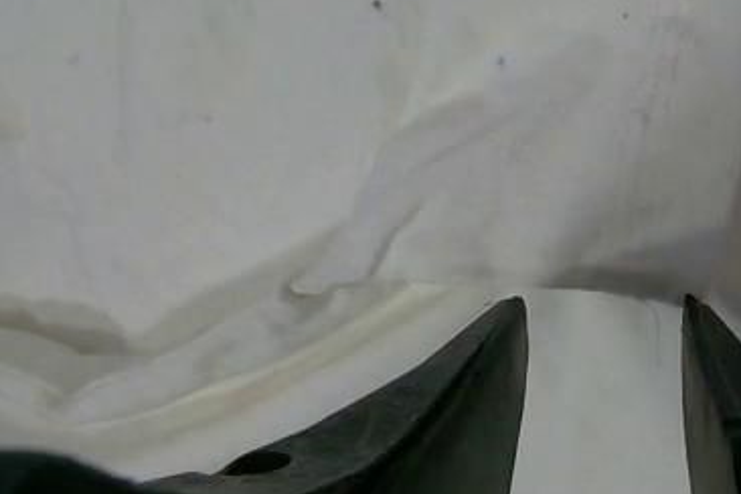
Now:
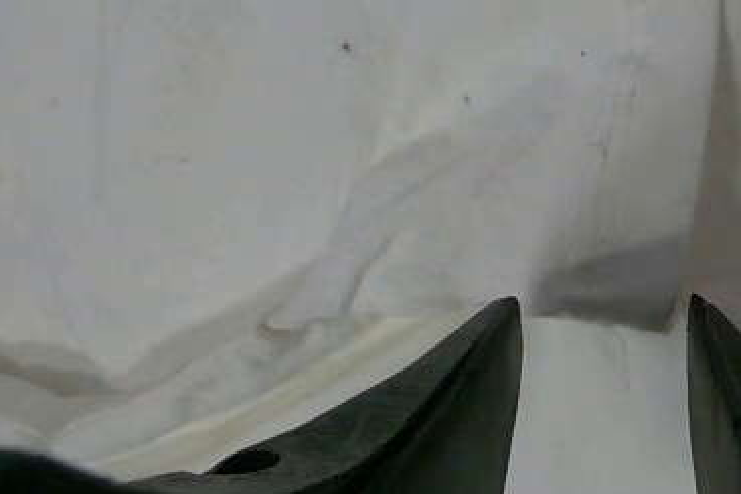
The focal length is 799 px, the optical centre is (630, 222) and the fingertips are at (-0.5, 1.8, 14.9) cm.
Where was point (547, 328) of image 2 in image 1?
[577, 301]
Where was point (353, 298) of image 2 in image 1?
[379, 264]
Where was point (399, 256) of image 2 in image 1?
[428, 222]
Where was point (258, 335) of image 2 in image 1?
[281, 298]
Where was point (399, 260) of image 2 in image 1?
[428, 226]
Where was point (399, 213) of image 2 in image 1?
[428, 178]
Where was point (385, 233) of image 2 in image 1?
[413, 199]
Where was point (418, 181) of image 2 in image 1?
[448, 145]
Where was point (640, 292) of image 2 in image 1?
[676, 266]
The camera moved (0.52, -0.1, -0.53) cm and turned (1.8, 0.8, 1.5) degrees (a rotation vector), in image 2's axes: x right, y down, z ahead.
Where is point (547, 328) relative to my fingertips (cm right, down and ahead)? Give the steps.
Same point in image 1: (577, 301)
Lens distortion: small
With the camera's turn undone = (577, 301) rotated by (-1.8, -0.8, -1.5) degrees = (568, 328)
Parallax in x = 568 - 547 = 21 px
Pixels from centre = 568 - 630 = -62 px
Depth = (focal length * move right - pixels from centre * move ahead) / parallax = (799 * 0.52 - (-62) * (-0.53)) / 21 = (415.48 - 32.86) / 21 = 382.62 / 21 = 18.2 cm
Right of the camera = (x - centre x) * depth / focal length = (547 - 630) * 18.2 / 799 = -1.9 cm
Down from the camera = (y - centre y) * depth / focal length = (328 - 222) * 18.2 / 799 = 2.4 cm
From the fingertips = (right, down, depth) - fingertips = (-1.9, 2.4, 18.2) - (-0.5, 1.8, 14.9) = (-1.4, 0.6, 3.3) cm
Between the fingers? no
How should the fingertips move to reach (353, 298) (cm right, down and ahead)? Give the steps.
Same point in image 1: (379, 264)
Lens distortion: small
With the camera's turn undone = (379, 264) rotated by (-1.8, -0.8, -1.5) degrees = (368, 296)
Parallax in x = 368 - 353 = 15 px
Pixels from centre = 368 - 630 = -262 px
Depth = (focal length * move right - pixels from centre * move ahead) / parallax = (799 * 0.52 - (-262) * (-0.53)) / 15 = (415.48 - 138.86) / 15 = 276.62 / 15 = 18.4 cm
Right of the camera = (x - centre x) * depth / focal length = (353 - 630) * 18.4 / 799 = -6.4 cm
Down from the camera = (y - centre y) * depth / focal length = (298 - 222) * 18.4 / 799 = 1.8 cm
From the fingertips = (right, down, depth) - fingertips = (-6.4, 1.8, 18.4) - (-0.5, 1.8, 14.9) = (-5.9, 0.0, 3.5) cm
Between the fingers? no
